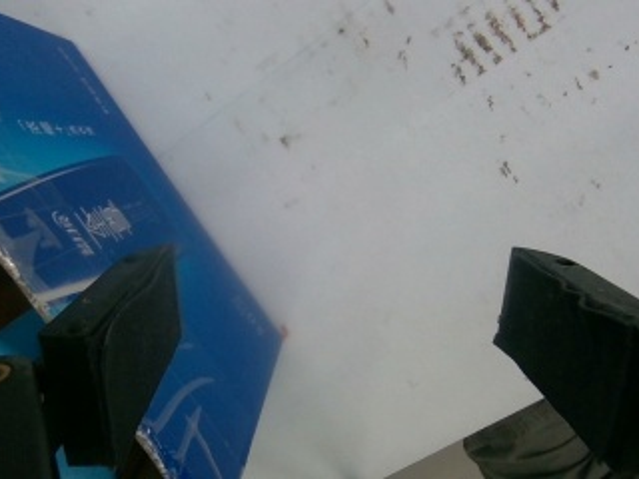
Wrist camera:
how about the box at pixel (86,214), is it farther than 40 cm from the camera
Write 1 for yes and 0 for no. 0
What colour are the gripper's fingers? Black
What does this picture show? A close-up view between two dark gripper fingers over a scuffed white surface, with a blue printed box on the left.
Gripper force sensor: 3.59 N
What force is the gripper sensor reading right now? 3.59 N
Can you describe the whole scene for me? Two dark gripper fingers reach in from the left and right over a white surface marked with brownish scuffs. A blue box with pale printed writing and a torn-looking edge lies on the left. In the bottom right corner, some dark greenish-grey fabric shows past the edge of the surface.
